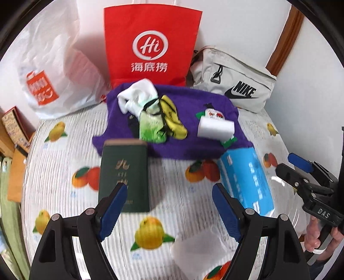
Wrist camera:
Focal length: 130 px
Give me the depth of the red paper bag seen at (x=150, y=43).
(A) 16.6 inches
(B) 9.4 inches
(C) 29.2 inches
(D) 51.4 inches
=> B
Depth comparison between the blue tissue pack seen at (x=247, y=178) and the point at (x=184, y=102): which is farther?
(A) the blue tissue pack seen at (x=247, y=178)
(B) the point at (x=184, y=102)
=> B
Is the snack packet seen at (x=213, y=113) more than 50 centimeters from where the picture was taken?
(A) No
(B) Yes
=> A
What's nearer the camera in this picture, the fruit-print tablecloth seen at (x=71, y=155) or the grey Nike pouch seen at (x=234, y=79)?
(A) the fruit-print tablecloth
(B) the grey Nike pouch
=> A
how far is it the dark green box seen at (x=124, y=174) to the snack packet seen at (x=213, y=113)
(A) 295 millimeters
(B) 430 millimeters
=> A
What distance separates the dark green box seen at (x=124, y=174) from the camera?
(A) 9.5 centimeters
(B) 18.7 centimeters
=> B
